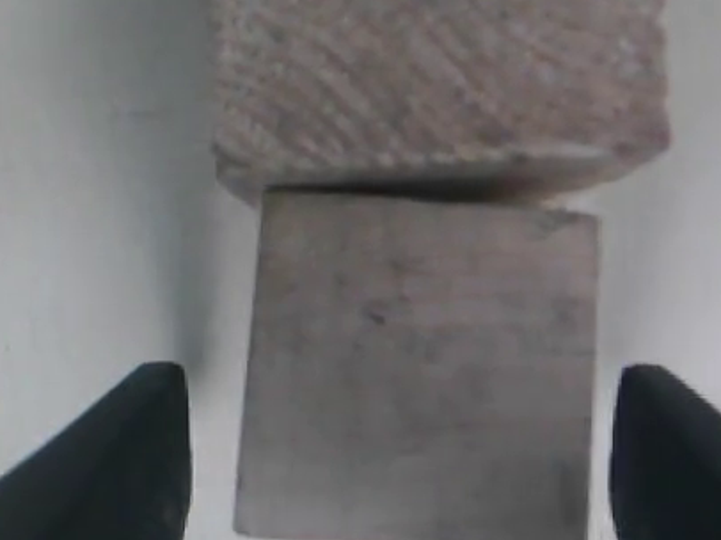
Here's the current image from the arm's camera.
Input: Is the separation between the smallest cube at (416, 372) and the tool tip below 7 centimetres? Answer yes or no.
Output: yes
